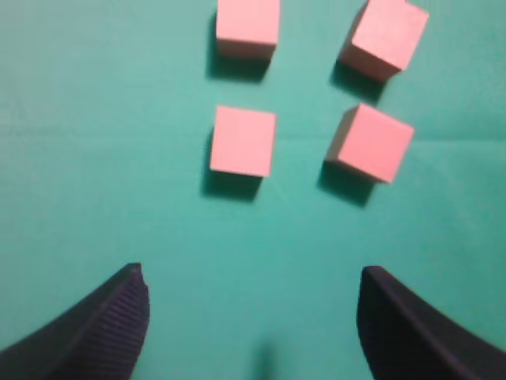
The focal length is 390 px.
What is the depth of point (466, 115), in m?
0.23
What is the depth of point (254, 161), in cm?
19.2
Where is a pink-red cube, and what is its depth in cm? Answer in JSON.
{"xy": [382, 43], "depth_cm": 19.4}
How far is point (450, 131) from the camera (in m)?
0.23
